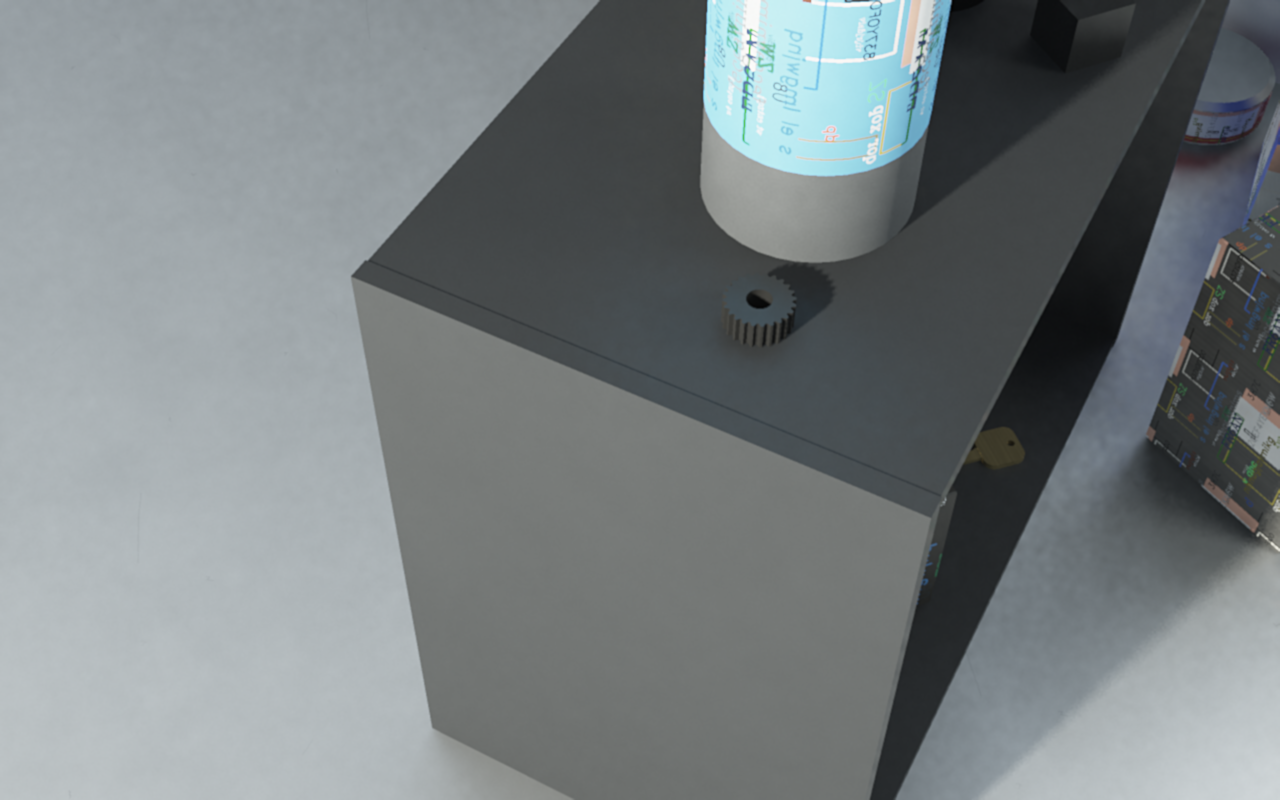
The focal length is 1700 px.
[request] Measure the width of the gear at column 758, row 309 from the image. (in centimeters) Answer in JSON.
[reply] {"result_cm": 2.3}
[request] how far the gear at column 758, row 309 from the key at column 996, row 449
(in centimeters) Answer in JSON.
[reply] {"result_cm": 39.0}
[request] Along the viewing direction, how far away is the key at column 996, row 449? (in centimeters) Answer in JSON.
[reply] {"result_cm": 90.5}
